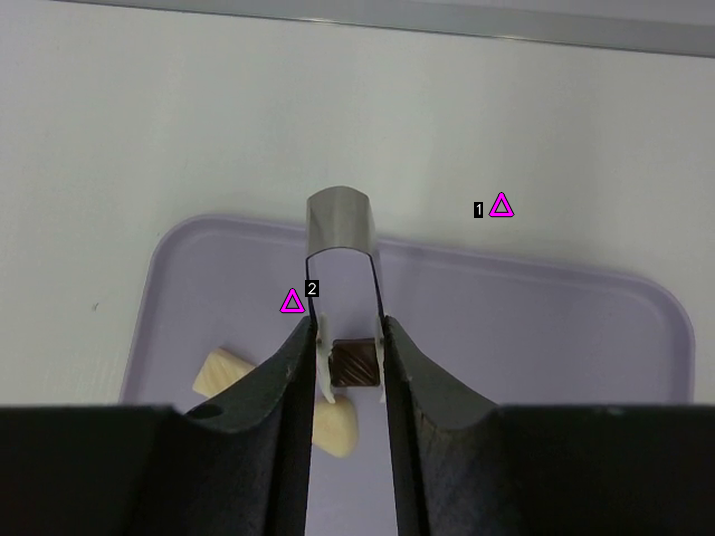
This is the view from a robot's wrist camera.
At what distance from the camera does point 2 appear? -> Looks like 26 cm.
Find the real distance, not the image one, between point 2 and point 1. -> 14 cm or so.
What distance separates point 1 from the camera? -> Depth: 26 cm.
